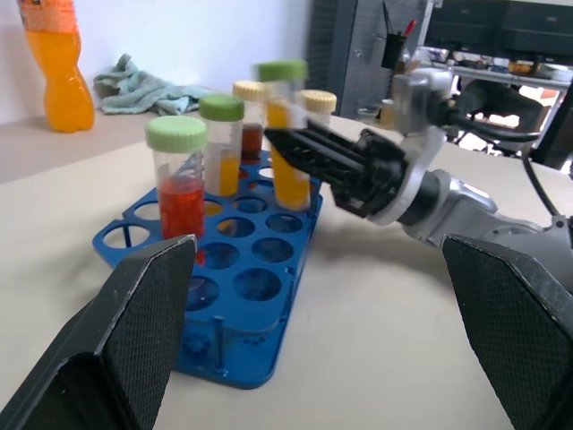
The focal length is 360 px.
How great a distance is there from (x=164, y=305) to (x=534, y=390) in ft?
0.25

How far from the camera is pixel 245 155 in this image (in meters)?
0.34

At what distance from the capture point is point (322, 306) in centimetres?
25.0

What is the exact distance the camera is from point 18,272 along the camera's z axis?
0.24m

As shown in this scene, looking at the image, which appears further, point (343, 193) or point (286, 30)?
point (286, 30)

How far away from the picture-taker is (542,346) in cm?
6.3

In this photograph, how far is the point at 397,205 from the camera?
0.26 meters

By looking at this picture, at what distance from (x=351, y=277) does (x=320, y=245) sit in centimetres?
4.8

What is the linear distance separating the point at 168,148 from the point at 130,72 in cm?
52.3

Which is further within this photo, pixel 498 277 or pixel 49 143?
pixel 49 143

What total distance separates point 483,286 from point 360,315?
17.3cm

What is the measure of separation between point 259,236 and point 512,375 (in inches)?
7.19

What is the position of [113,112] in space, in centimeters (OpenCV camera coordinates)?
(-29.4, -17.9, 59.4)

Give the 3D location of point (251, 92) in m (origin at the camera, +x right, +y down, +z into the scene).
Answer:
(-0.031, -0.110, 0.310)

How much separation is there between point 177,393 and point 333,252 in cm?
17.1

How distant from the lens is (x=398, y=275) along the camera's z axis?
0.29 m

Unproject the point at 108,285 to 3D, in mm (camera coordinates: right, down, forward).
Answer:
(-35, 13, 68)

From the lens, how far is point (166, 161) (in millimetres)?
198

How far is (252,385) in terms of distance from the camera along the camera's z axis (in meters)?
0.19

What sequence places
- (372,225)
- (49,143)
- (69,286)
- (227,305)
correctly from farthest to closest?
1. (49,143)
2. (372,225)
3. (69,286)
4. (227,305)

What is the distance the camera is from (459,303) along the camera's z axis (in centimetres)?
9.2

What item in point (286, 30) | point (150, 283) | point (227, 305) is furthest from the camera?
point (286, 30)

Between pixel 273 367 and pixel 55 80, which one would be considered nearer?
pixel 273 367
